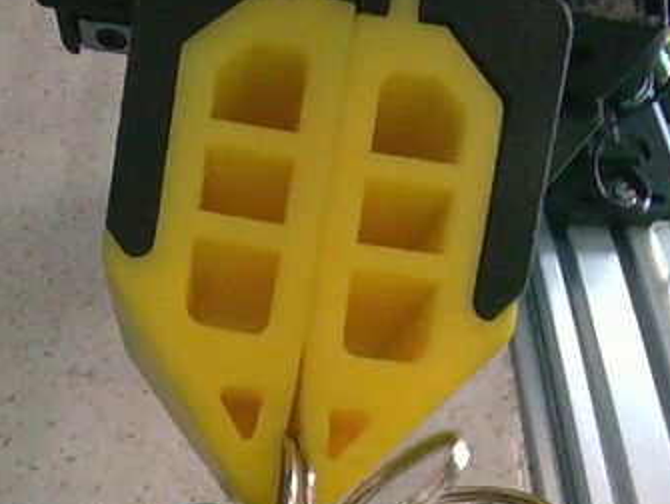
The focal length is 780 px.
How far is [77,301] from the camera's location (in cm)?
36.9

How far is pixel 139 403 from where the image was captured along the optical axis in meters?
0.337

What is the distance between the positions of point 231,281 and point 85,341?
28.2 cm

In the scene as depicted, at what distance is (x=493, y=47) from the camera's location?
3.84 inches

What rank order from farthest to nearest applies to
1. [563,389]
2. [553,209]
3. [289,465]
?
[553,209], [563,389], [289,465]

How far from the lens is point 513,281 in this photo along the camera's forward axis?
96 mm

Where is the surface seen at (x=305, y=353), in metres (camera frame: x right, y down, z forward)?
(-0.004, 0.012, 0.092)

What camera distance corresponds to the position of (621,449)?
1.107 feet

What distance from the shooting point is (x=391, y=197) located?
0.096 m

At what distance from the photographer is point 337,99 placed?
3.68 inches

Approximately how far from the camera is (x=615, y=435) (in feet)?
1.121

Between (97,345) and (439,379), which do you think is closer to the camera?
(439,379)

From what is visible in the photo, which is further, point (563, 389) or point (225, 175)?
point (563, 389)

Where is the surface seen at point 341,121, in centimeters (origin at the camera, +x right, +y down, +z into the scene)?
(0.0, -1.5, 9.3)

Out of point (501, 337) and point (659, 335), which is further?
point (659, 335)

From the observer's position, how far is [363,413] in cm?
9.3

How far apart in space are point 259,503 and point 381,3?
0.061 meters

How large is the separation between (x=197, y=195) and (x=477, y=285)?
0.035 meters

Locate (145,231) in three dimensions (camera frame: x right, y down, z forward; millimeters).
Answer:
(-22, -2, 90)

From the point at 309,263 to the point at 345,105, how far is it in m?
0.019

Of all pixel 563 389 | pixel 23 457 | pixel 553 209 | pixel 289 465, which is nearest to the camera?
pixel 289 465

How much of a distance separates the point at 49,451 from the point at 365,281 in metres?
0.271

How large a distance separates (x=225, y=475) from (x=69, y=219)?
0.338 m
